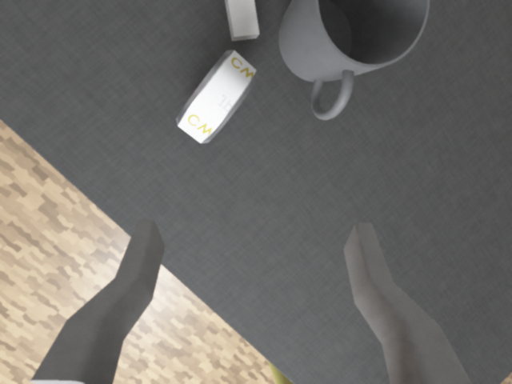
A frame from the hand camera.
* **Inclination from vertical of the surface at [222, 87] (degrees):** 86
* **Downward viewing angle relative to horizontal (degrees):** 73
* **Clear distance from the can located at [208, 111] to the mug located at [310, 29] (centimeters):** 4.2
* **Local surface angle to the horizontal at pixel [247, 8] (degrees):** 0
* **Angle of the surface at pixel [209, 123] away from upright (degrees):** 52
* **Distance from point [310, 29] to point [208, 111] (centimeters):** 10.5
